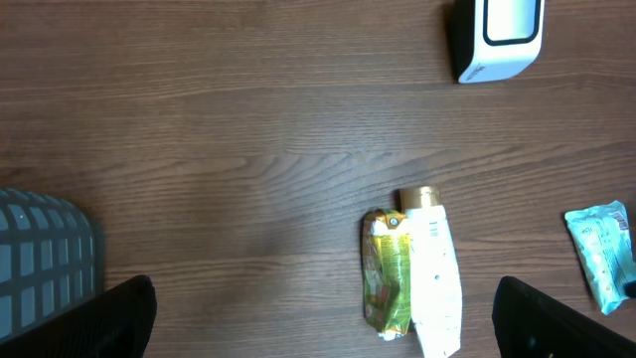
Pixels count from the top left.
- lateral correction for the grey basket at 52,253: left
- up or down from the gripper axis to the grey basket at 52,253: down
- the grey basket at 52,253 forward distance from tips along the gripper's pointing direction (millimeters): 152
